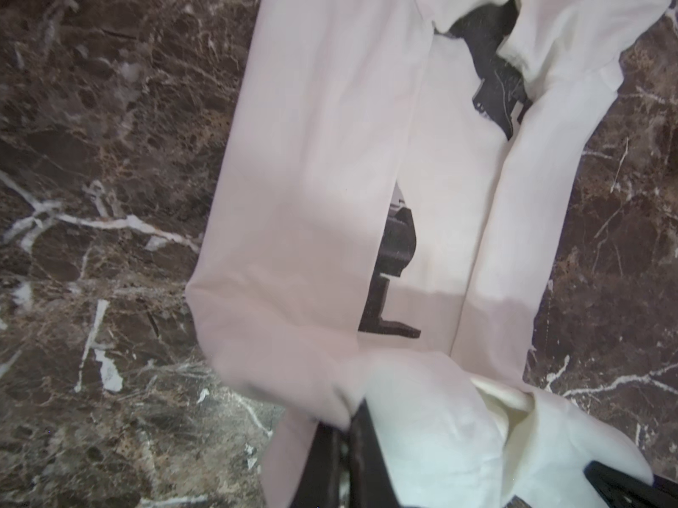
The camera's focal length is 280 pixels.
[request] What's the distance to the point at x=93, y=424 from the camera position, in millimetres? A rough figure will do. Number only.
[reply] 183
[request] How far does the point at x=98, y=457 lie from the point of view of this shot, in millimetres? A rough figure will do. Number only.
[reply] 185
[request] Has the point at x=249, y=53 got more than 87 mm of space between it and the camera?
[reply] Yes
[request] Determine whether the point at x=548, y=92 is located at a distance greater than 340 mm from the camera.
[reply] No
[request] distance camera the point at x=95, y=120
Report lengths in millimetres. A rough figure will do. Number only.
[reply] 170
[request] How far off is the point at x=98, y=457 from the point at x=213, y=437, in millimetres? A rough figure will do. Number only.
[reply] 68
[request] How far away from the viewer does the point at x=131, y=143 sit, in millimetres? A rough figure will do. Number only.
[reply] 176
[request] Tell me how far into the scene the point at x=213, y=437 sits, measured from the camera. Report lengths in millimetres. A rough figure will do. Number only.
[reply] 202
